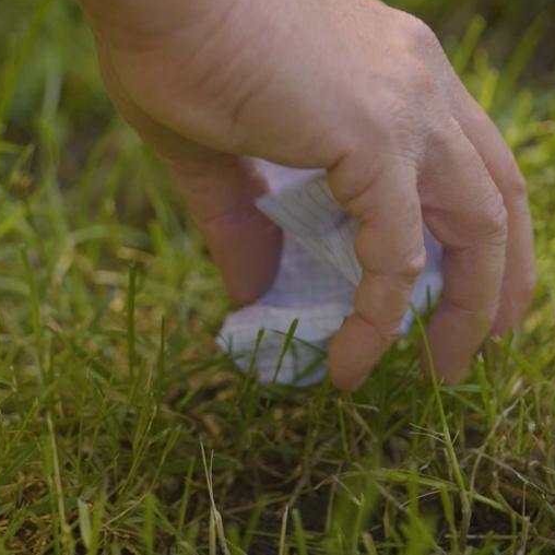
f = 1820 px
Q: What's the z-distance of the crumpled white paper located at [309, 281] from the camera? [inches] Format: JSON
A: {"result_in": 24.5}
